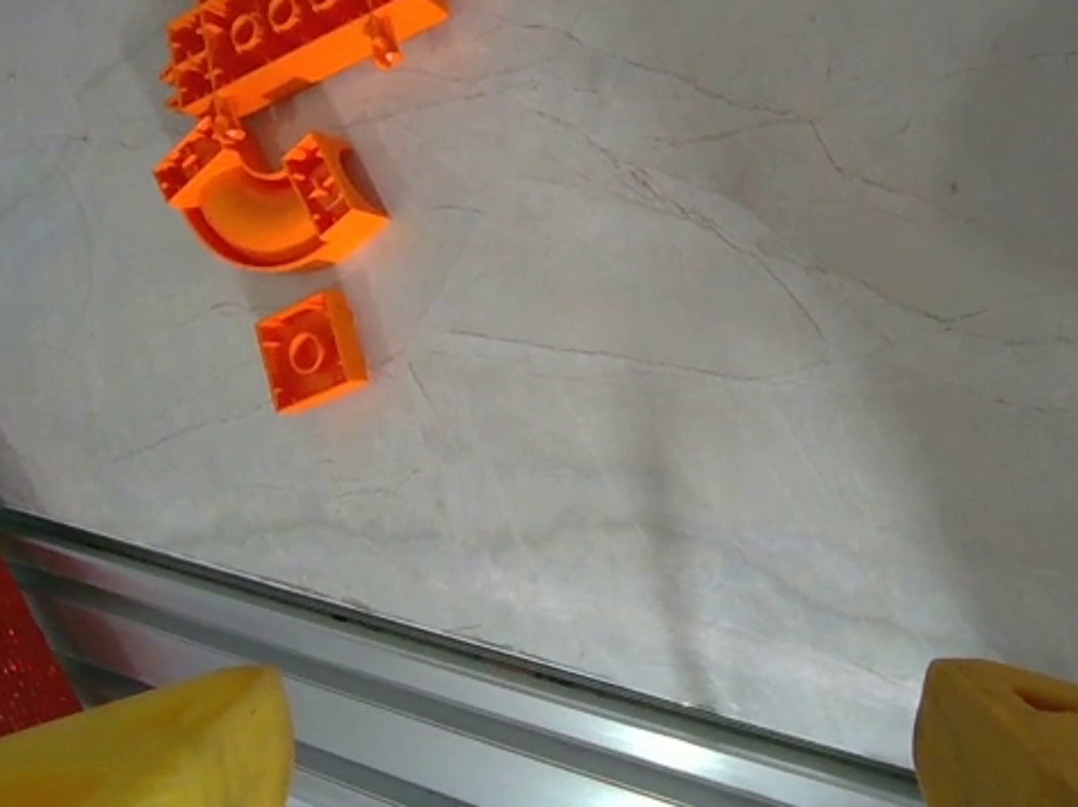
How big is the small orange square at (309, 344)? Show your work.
Actual size ~ 3.4 cm
Edges: (298, 301), (324, 400)
Size in pixels = sqrt((324 - 298)**2 + (400 - 301)**2) = 102 px
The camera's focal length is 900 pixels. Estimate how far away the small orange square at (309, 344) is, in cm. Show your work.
Depth = focal length * actual size / size in pixels = 900 * 3.4 / 102 = 30.0 cm
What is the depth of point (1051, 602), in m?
0.211
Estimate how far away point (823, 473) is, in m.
0.232
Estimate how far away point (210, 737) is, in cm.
7.5
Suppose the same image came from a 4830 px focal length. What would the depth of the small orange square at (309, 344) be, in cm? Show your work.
Depth = focal length * actual size / size in pixels = 4830 * 3.4 / 102 = 161.0 cm
